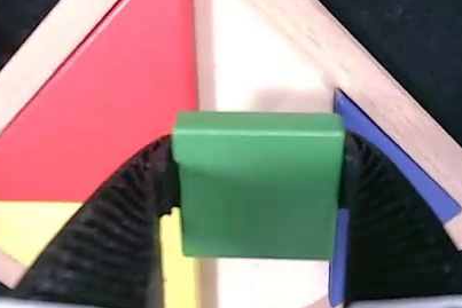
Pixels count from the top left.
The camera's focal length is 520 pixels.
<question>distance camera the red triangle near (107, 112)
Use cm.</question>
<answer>Depth: 13.2 centimeters.</answer>
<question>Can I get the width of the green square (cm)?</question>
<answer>Best guess: 3.7 centimeters.</answer>
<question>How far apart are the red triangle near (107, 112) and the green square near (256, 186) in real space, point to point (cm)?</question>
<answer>Roughly 4.4 centimeters in a straight line.</answer>
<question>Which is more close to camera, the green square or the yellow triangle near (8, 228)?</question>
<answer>the green square</answer>
